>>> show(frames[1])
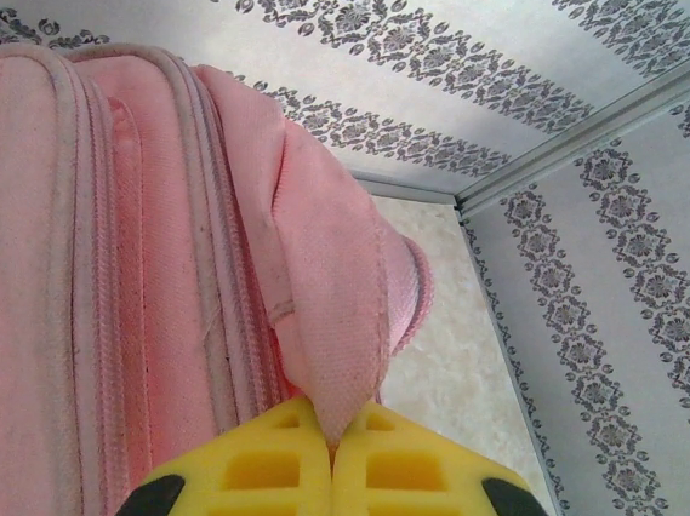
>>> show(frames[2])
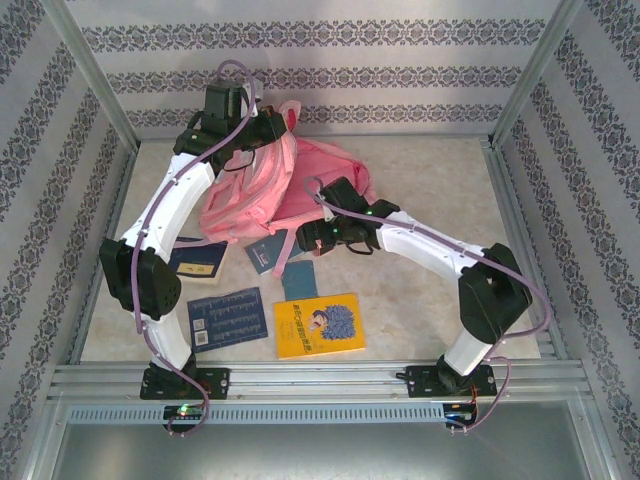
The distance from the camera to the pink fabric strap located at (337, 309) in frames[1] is 8.2 centimeters.
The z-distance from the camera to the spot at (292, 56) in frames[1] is 42.7 centimeters.
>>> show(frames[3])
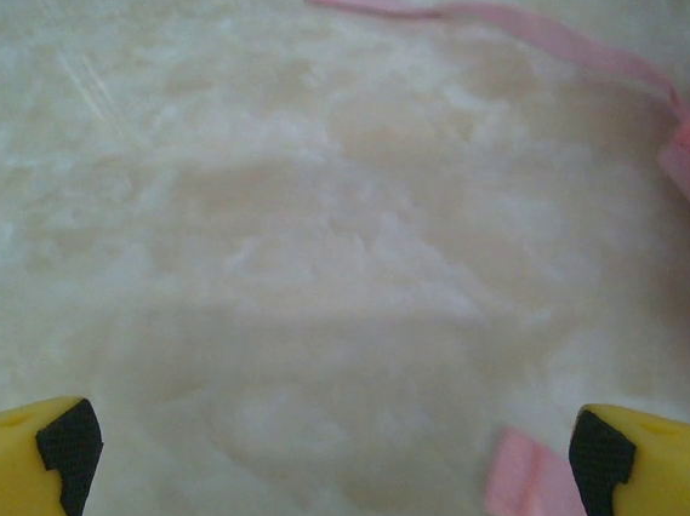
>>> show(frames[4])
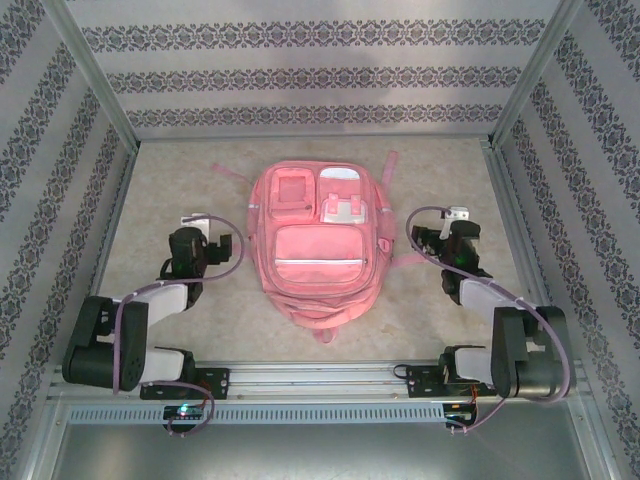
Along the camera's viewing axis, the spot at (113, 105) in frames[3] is 26.2 centimeters out.
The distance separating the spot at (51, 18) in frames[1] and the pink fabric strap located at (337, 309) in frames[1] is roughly 36.6 centimeters.
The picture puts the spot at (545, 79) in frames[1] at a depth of 56.8 centimeters.
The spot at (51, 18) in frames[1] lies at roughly 32.5 centimeters from the camera.
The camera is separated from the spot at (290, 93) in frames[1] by 47.4 centimeters.
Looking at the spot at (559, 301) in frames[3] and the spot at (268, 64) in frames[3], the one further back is the spot at (268, 64) in frames[3].
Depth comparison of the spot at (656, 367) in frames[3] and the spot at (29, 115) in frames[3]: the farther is the spot at (29, 115) in frames[3].
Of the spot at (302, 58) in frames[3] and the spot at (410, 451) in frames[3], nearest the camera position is the spot at (410, 451) in frames[3].
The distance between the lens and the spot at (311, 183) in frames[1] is 9.9 centimeters.
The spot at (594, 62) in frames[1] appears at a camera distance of 55.9 centimeters.
